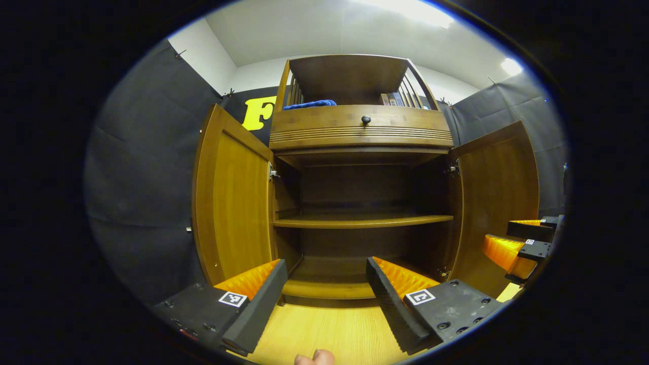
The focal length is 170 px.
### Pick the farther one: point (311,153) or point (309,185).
point (309,185)

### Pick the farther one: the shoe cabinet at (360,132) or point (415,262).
point (415,262)

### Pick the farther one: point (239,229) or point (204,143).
point (239,229)

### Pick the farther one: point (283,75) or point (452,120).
point (452,120)

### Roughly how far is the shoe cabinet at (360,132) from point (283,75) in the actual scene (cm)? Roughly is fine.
47 centimetres

